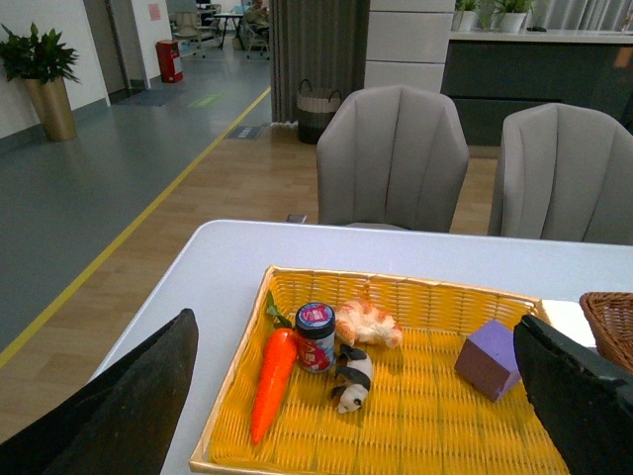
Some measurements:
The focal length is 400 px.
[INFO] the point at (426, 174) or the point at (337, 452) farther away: The point at (426, 174)
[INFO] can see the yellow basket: Yes
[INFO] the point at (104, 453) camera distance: 64 mm
